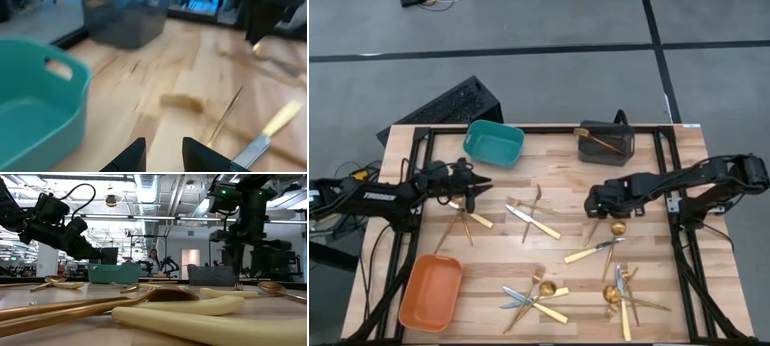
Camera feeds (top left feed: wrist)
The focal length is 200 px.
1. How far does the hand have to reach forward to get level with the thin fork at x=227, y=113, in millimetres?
163
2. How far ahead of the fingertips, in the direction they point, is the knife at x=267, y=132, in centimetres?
11.7
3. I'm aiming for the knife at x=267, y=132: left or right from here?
right
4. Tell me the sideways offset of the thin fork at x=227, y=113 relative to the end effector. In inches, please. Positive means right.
+4.0
